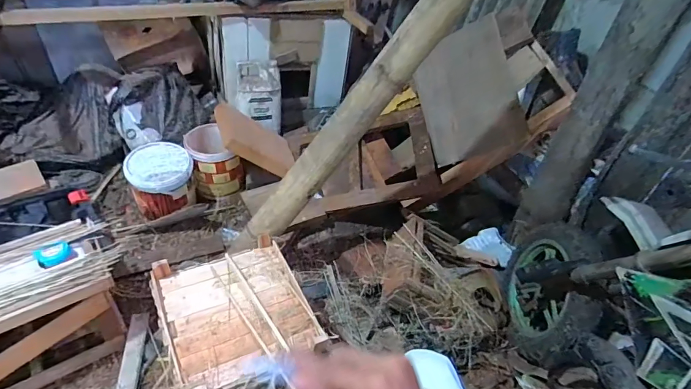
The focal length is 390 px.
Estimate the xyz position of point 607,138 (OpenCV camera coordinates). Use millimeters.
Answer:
(666, -141, 1022)

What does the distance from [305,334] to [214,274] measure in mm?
220

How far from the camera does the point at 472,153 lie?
124.3 cm

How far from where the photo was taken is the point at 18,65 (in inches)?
58.19

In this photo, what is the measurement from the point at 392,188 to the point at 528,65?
1.743ft

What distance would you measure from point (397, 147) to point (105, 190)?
3.191ft

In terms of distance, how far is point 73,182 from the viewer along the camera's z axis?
1.211 metres

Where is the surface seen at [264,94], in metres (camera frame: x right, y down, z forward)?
(-0.295, -0.367, 1.450)

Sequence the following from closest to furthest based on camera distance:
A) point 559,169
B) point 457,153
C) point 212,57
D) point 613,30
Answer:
point 613,30 → point 559,169 → point 457,153 → point 212,57

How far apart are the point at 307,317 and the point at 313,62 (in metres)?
1.111

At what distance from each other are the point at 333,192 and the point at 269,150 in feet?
0.832

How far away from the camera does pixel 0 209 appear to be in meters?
1.040

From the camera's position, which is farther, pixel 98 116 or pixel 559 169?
pixel 98 116

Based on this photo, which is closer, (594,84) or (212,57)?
(594,84)

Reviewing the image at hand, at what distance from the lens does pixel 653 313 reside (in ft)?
1.988

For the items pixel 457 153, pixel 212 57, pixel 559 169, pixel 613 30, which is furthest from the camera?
pixel 212 57

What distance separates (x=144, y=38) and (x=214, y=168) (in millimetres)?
657

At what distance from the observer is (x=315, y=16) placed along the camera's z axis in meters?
1.451

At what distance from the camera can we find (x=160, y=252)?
1070mm

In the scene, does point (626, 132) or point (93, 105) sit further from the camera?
point (93, 105)

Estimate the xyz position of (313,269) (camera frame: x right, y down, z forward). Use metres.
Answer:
(-0.092, 0.214, 1.121)

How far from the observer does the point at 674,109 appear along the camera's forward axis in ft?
2.850

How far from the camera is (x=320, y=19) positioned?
1.454m
